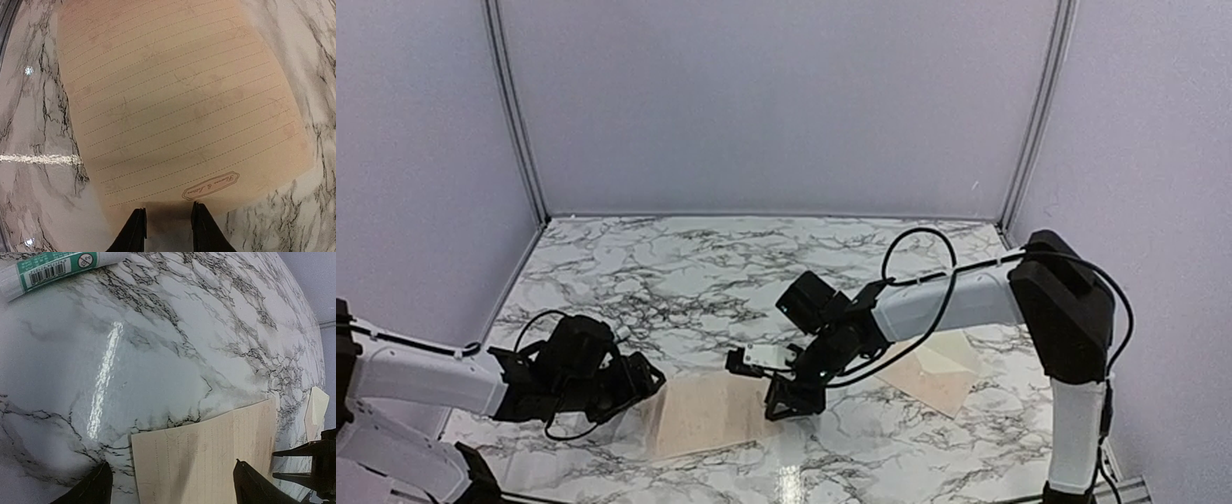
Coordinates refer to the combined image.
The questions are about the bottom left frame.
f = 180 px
Query: gripper-frame offset to the glue stick at (x=52, y=270)?
Result: Left 6.7 centimetres / up 11.4 centimetres / forward 2.7 centimetres.
Query: Approach-axis distance from fingertips to the letter at (x=210, y=457), please.
Result: About 4.0 centimetres.
Query: If I wanted my jaws lined up with the letter at (x=210, y=457), how far would I slide sideways?
Result: Right 3.3 centimetres.
